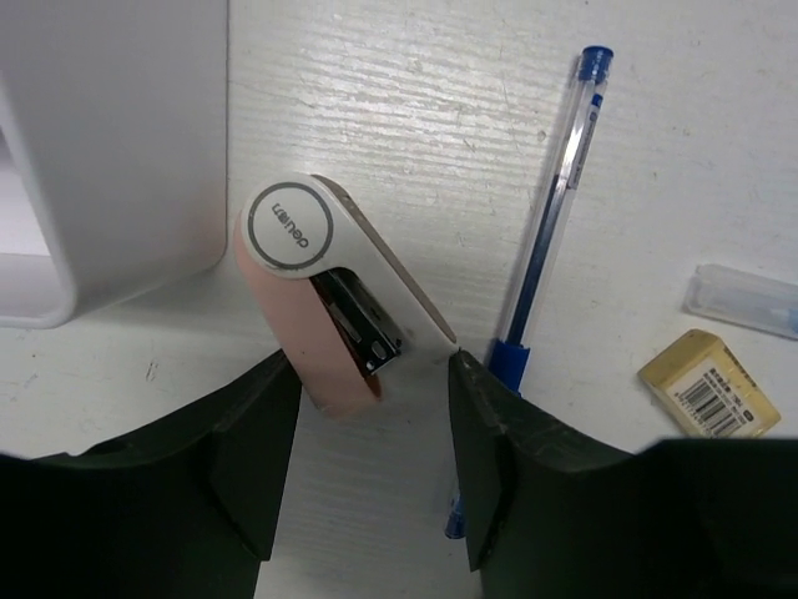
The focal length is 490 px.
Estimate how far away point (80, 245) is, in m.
0.076
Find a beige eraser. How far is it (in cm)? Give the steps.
Pixel: (696, 377)
Edges: (677, 421), (743, 368)
Size in pixels = √((743 − 677)² + (421 − 368)²) = 85 px
Physical size ≈ 2.4 cm
Distance from the camera = focal length × physical size ÷ size in pixels = 490 × 2.4 ÷ 85 = 13.8 cm
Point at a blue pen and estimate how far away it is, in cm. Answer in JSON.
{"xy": [508, 356], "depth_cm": 14.7}
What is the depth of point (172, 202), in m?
0.108
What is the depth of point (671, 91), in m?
0.136
